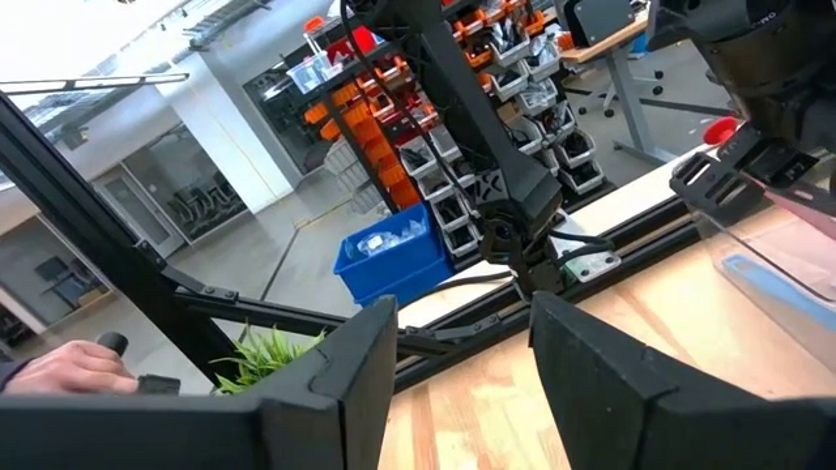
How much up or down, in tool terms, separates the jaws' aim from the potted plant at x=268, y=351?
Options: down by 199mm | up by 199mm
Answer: down by 199mm
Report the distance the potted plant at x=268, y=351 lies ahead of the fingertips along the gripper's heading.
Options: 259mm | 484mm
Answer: 259mm
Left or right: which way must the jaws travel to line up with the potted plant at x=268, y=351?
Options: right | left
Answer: left
